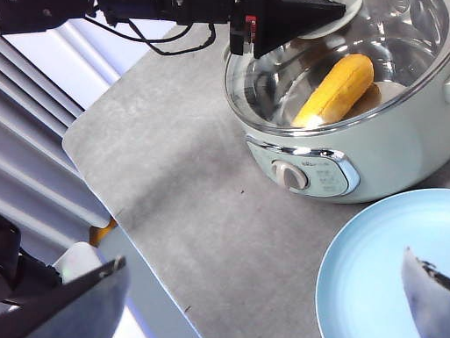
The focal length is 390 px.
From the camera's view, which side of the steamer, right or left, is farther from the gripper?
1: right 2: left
1
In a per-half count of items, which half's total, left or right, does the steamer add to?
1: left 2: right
2
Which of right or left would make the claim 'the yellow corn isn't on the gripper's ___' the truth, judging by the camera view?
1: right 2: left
2
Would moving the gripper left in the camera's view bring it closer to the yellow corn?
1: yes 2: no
2
